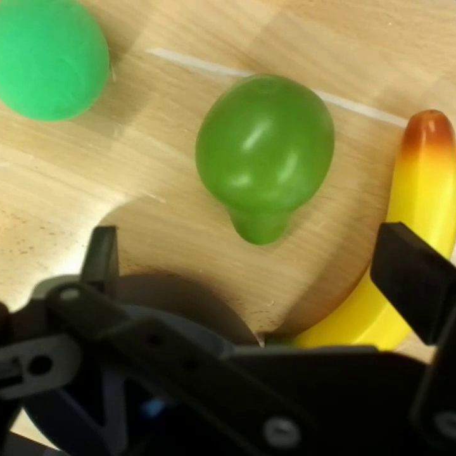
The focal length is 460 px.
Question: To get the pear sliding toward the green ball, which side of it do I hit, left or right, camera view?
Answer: right

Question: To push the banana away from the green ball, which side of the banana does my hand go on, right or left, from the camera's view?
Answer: left

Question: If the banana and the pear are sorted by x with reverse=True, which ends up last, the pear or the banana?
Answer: the pear

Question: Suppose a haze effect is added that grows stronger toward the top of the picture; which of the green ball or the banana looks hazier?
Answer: the green ball

